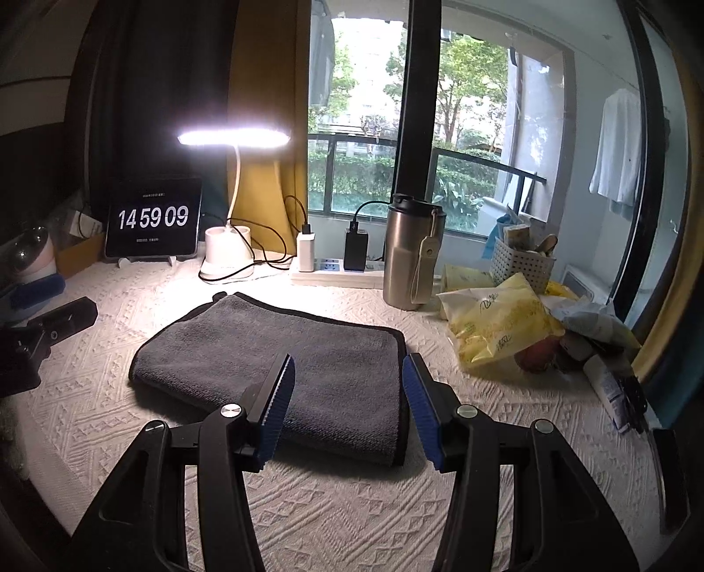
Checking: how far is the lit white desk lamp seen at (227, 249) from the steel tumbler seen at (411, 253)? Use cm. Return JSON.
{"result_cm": 33.0}
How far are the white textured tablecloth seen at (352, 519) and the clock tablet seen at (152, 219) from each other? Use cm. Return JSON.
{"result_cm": 62.2}
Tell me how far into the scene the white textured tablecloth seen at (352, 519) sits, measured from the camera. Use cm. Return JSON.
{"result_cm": 13.9}
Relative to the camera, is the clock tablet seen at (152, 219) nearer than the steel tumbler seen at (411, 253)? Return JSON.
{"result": false}
